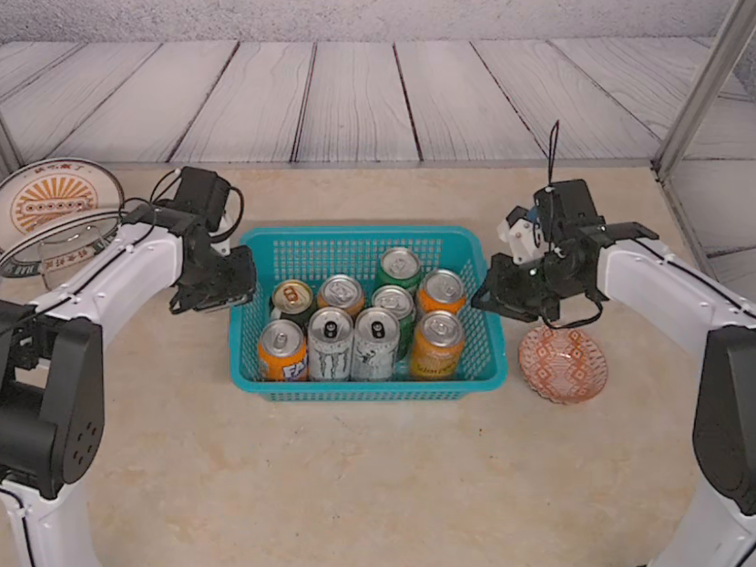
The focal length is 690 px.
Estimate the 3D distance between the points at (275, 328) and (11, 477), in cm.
39.8
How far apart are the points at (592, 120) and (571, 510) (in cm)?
65.8
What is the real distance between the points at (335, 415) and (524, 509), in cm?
26.0
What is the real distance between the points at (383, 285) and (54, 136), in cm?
66.9
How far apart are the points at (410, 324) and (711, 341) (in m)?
0.430
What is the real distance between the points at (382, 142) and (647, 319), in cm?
66.6
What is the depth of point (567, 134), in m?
1.223
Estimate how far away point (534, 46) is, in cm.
108.6
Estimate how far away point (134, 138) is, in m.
1.226
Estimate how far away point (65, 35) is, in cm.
106.9
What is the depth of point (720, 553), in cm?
56.2
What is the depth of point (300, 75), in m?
1.121
